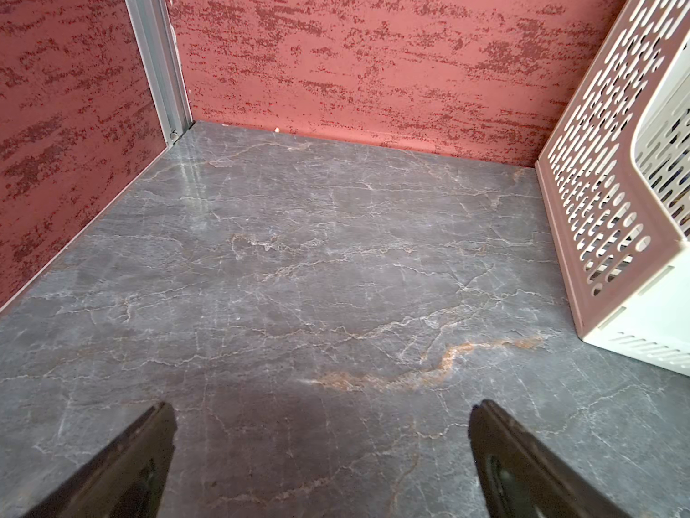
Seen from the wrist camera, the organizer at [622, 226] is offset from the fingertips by 8 in right.
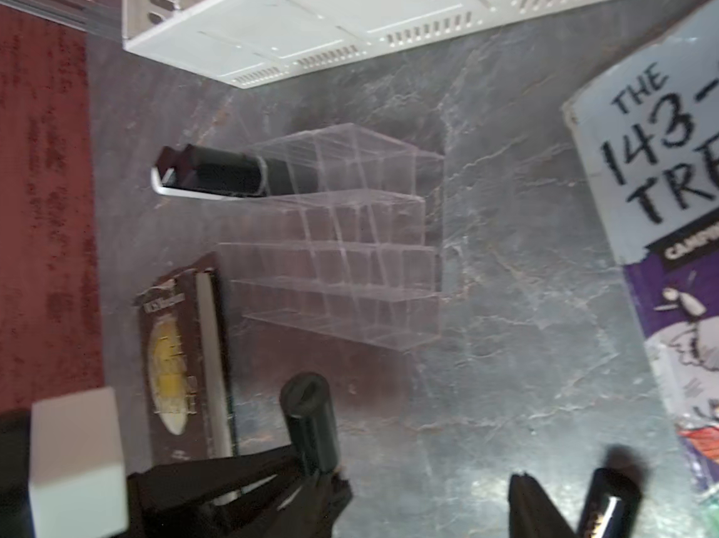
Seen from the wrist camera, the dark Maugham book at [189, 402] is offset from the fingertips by 8 in left.
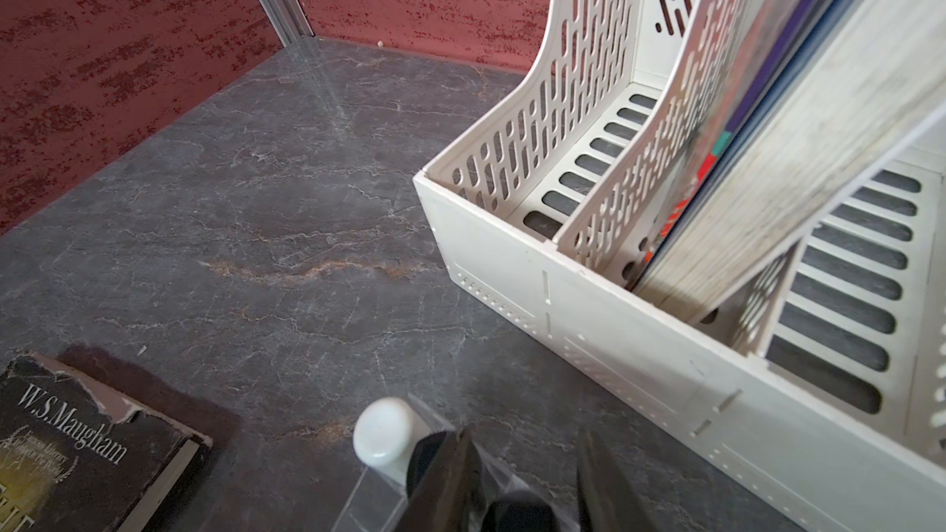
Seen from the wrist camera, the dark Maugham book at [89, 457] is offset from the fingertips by 9 in left.
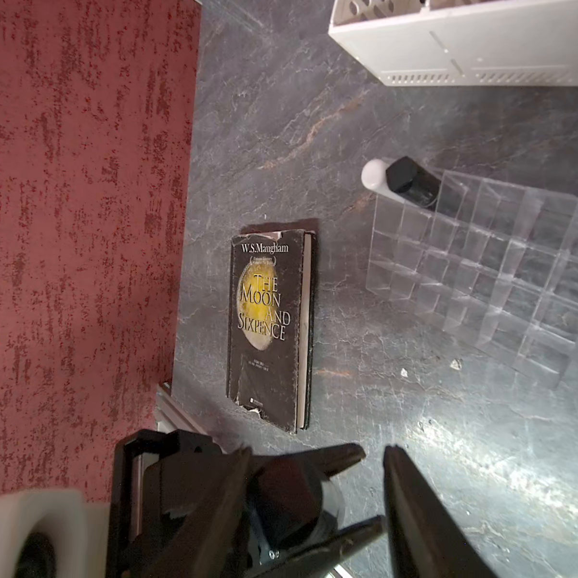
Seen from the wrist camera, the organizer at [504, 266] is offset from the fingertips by 6 in right.
